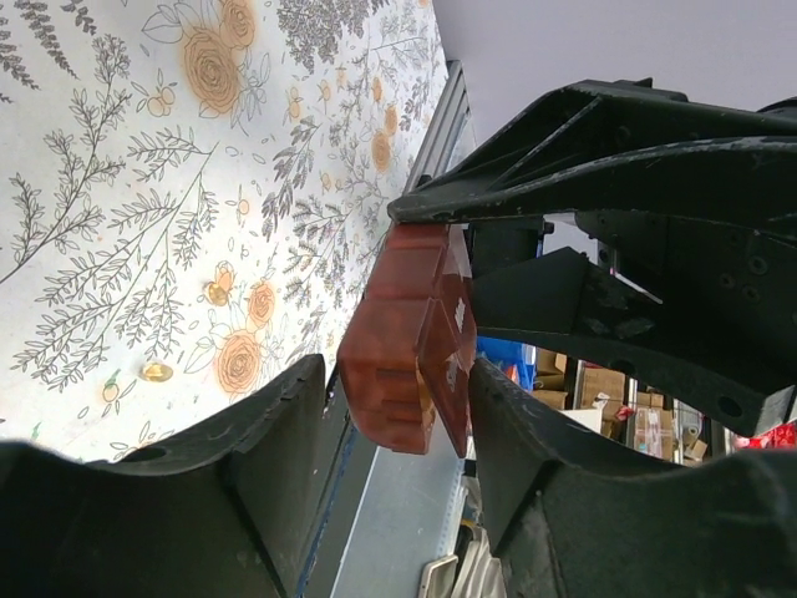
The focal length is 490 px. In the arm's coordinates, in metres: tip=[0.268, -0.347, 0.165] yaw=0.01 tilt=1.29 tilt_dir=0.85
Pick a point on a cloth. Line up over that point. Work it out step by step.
Cloth: pixel (208, 155)
Going straight down, the gripper lands at: (72, 334)
Gap right in the picture ≈ 0.078 m
Gap up in the picture ≈ 0.092 m
Picture right, in the arm's axes = (cos(yaw), sin(yaw)) = (cos(0.01), sin(0.01)) = (1.000, 0.010)
Picture up, in the arm's axes = (-sin(yaw), cos(yaw)) = (-0.010, 1.000)
Move = gap right × picture right + gap up × picture up = 0.078 × (1.000, 0.010) + 0.092 × (-0.010, 1.000) = (0.077, 0.093) m
New position = tip + move = (0.268, -0.347) + (0.077, 0.093) = (0.345, -0.254) m
Distance to move = √(0.077² + 0.093²) = 0.121 m
Lined up already (within 0.02 m)? 0.121 ≥ 0.02, so no
